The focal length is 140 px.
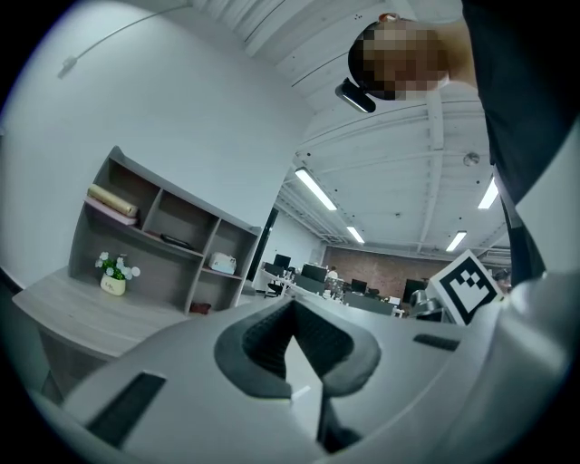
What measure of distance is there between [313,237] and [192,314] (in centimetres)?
517.5

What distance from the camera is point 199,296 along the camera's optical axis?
67.2 cm

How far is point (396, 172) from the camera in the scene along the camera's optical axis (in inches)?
67.39

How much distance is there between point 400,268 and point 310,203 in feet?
13.28

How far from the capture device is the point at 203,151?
64.1 centimetres

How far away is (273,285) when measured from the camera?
373.9 cm

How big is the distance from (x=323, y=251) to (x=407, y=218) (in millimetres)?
3624

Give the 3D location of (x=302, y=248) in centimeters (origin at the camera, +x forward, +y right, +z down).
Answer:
(525.7, 48.2, 66.1)

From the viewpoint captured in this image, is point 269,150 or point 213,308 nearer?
point 213,308

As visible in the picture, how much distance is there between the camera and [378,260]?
4.70 metres

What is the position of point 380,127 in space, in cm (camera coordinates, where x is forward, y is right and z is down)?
(120.3, 106.8, -123.9)

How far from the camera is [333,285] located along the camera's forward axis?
8.530ft

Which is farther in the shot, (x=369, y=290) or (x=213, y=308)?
(x=369, y=290)

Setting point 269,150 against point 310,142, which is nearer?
point 269,150

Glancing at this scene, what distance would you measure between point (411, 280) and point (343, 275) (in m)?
2.64

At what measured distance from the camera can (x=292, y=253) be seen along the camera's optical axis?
497.7cm

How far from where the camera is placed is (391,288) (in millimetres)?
4022
